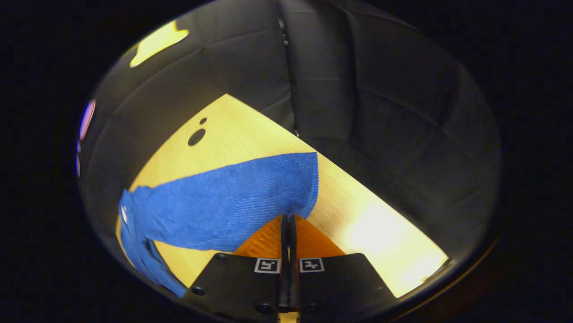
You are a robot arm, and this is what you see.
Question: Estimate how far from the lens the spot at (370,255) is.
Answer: 3.7 inches

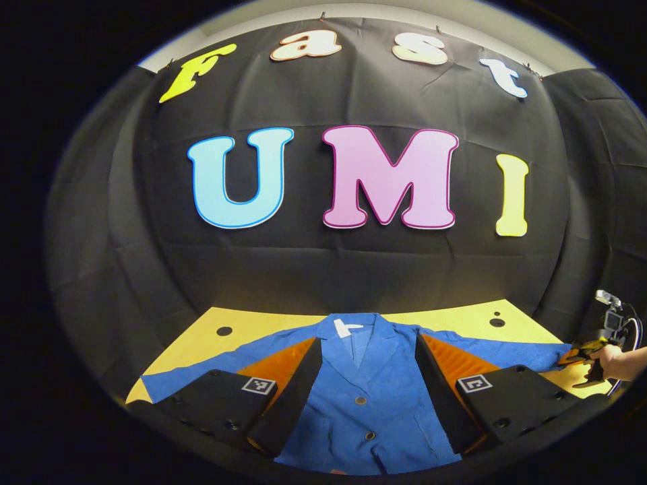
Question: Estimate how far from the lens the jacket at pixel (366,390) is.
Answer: 11.8 inches

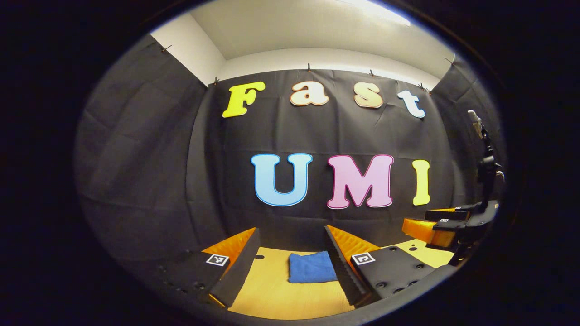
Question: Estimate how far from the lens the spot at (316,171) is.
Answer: 28.6 inches

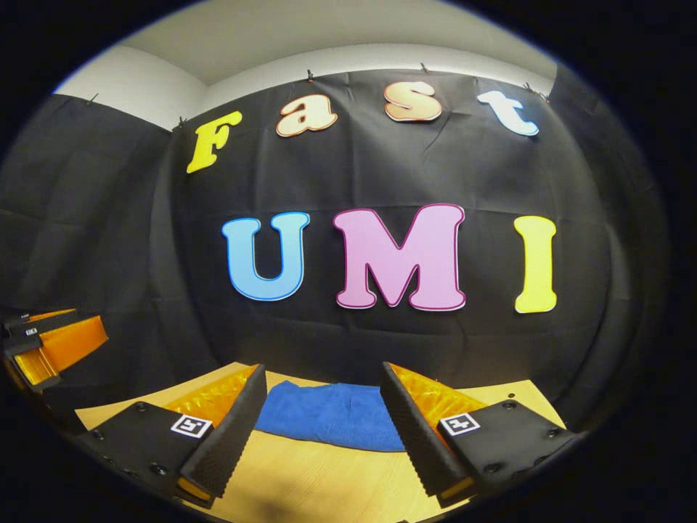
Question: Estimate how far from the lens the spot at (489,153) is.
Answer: 21.0 inches

